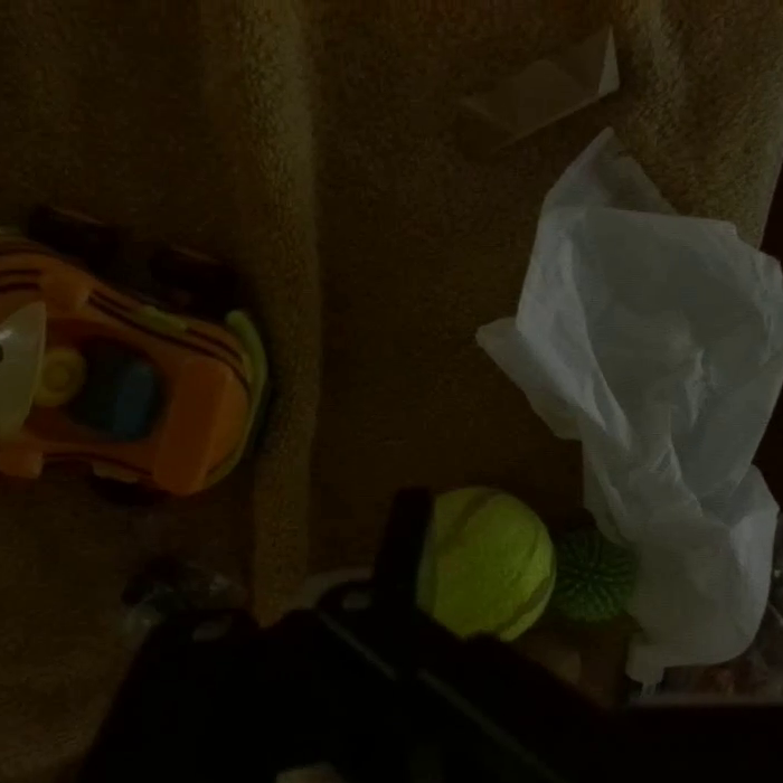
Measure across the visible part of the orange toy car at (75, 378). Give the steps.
Actual size ≈ 6.5 cm
Edges: (45, 465), (108, 285)
Size in pixels = √((108 − 45)² + (465 − 285)²) = 191 px
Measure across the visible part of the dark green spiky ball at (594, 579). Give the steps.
Actual size ≈ 3.7 cm
Edges: (592, 621), (597, 530)
Size in pixels = √((597 − 592)² + (621 − 530)²) = 91 px
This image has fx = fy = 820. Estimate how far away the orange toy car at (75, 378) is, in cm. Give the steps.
Distance = focal length × actual size ÷ size in pixels = 820 × 6.5 ÷ 191 = 27.9 cm
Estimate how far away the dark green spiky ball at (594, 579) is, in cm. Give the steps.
Distance = focal length × actual size ÷ size in pixels = 820 × 3.7 ÷ 91 = 33.3 cm
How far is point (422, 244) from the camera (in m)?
0.32
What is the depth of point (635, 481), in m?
0.31
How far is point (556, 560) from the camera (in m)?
0.32
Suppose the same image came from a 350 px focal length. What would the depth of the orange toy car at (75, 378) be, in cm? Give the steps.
Distance = focal length × actual size ÷ size in pixels = 350 × 6.5 ÷ 191 = 11.9 cm
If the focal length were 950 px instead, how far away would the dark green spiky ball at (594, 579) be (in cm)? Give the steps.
Distance = focal length × actual size ÷ size in pixels = 950 × 3.7 ÷ 91 = 38.6 cm
